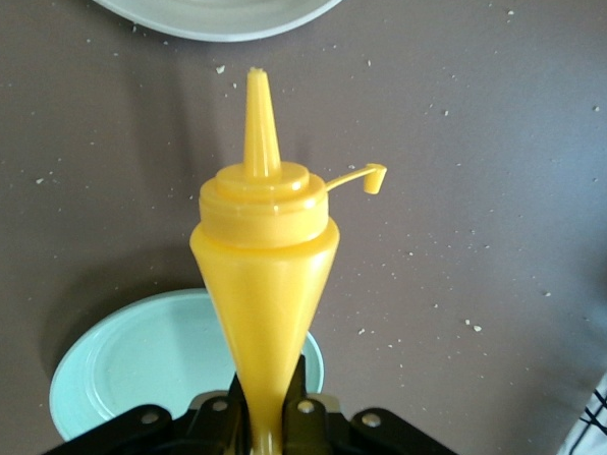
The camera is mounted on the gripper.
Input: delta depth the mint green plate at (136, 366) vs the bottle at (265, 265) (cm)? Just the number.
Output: 19.0
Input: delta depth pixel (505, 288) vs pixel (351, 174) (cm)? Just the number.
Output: 9.4
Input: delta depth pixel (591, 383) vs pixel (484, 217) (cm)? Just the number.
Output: 16.5
